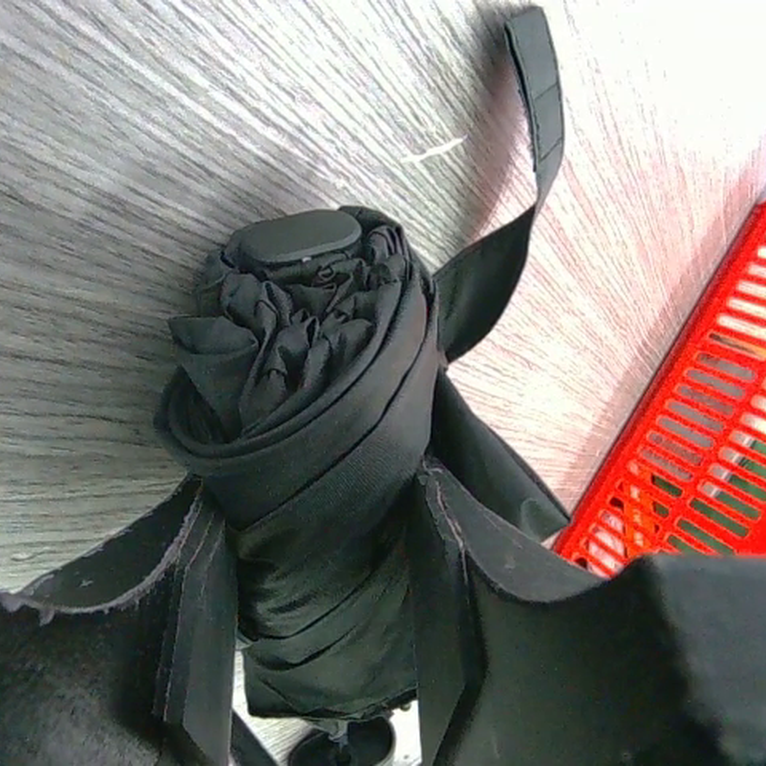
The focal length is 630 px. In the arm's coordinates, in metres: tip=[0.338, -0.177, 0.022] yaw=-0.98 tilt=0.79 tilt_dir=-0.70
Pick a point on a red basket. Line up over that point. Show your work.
Red basket: pixel (728, 458)
Where the gripper would land: (324, 463)
Gap right in the picture ≈ 0.361 m
Gap up in the picture ≈ -0.219 m
Picture right, in the arm's axes = (cos(yaw), sin(yaw)) = (cos(-0.98), sin(-0.98)) = (0.557, -0.830)
Picture up, in the arm's axes = (-sin(yaw), cos(yaw)) = (0.830, 0.557)
Move = gap right * picture right + gap up * picture up = 0.361 * (0.557, -0.830) + (-0.219) * (0.830, 0.557) = (0.019, -0.422) m
Target = tip + move = (0.338, -0.177) + (0.019, -0.422) = (0.357, -0.599) m
Length of the move = sqrt(0.019^2 + (-0.422)^2) = 0.422 m
Lined up already (within 0.02 m)? 0.422 >= 0.02, so no
